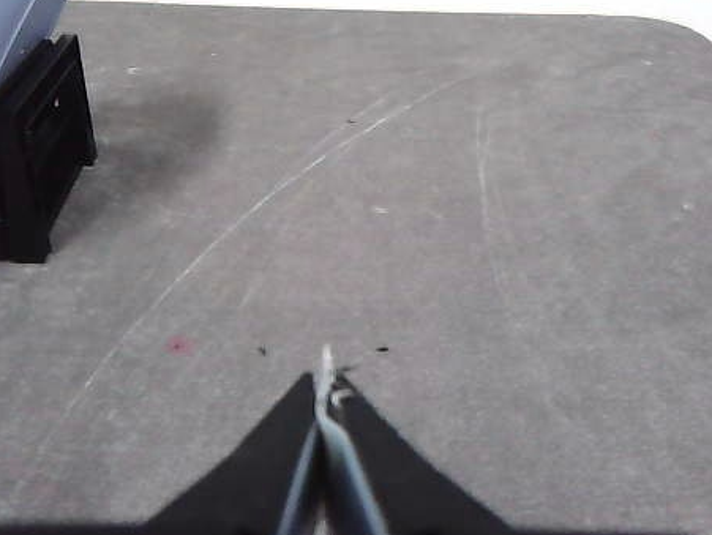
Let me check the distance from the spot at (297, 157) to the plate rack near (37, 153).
Roughly 16.8 centimeters in a straight line.
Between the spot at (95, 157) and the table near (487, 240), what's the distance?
They're about 24.7 centimeters apart.
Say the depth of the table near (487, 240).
Roughly 39.6 centimeters from the viewpoint.
